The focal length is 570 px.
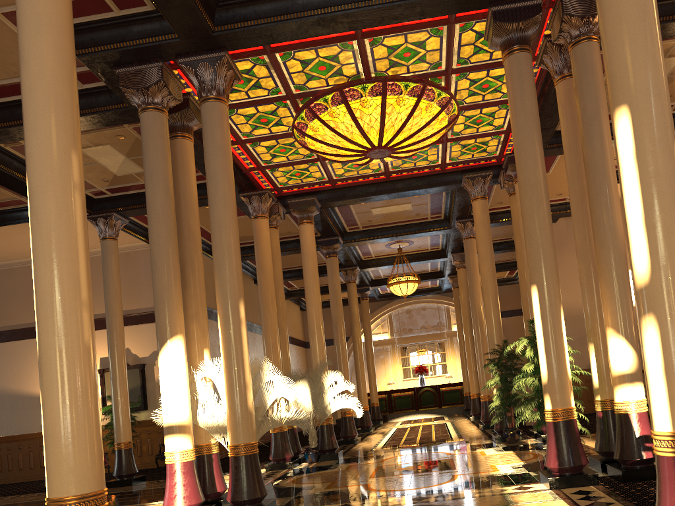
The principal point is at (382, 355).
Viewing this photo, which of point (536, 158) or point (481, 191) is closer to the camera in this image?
point (536, 158)

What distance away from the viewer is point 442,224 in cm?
1691

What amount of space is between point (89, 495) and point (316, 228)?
44.0ft

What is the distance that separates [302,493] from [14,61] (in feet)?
23.0

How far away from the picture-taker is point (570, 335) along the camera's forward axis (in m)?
17.4

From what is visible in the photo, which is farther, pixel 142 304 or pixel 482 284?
pixel 142 304

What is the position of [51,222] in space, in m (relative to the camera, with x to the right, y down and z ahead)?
(-2.21, -0.88, 3.81)

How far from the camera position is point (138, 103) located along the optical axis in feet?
24.6

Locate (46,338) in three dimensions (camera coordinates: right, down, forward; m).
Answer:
(-2.21, -0.11, 3.76)

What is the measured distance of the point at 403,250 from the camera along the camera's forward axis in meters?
20.1

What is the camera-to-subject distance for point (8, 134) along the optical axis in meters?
8.70

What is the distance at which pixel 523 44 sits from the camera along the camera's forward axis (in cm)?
707

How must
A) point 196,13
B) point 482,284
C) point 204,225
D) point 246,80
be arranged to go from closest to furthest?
point 196,13 → point 246,80 → point 482,284 → point 204,225

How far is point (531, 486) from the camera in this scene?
6996 millimetres

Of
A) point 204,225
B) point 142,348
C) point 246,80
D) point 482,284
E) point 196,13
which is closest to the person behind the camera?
point 196,13

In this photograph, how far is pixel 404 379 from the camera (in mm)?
28827

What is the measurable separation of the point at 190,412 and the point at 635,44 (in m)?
6.12

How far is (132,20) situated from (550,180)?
10.6 m

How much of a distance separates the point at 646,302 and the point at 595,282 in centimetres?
434

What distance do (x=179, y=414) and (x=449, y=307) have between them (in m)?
22.5

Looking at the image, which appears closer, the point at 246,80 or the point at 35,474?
the point at 246,80

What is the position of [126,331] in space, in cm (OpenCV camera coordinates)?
(-721, -67, 1609)

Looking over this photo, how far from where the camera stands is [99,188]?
11.8 meters
